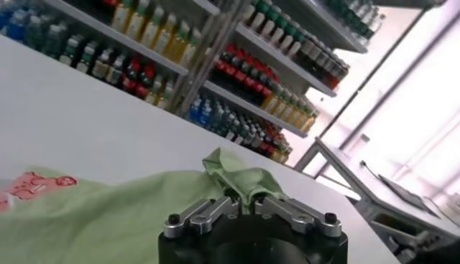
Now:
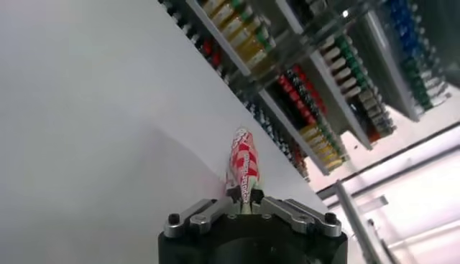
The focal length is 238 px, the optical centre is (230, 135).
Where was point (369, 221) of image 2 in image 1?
[361, 163]
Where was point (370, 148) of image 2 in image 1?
[334, 94]
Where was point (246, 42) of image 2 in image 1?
[171, 43]
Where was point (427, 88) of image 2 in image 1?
[360, 17]
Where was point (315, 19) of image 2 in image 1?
out of view
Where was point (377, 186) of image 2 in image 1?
[362, 126]
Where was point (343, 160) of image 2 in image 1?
[314, 116]
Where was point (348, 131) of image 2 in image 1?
[310, 87]
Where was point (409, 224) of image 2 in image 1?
[405, 148]
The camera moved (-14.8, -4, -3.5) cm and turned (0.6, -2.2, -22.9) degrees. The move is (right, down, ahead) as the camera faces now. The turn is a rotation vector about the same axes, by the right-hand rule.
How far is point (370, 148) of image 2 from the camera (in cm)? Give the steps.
Match in image 1: (334, 94)
Lens distortion: small
Corrected for the turn = (334, 94) rotated by (-0.6, 2.2, 22.9) degrees = (352, 142)
Disparity in x = 352 - 370 = -18 px
Pixels from centre = 352 - 230 = 122 px
Depth = (focal length × move right - pixels from centre × move ahead) / disparity = (238 × (-14.8) - 122 × (-3.5)) / (-18) = (-3522.4 - (-427)) / (-18) = -3095.4 / (-18) = 172.0 cm
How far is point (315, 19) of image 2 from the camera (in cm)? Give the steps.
Match in image 1: out of view, so can't triangulate
Depth ≈ 127.9 cm
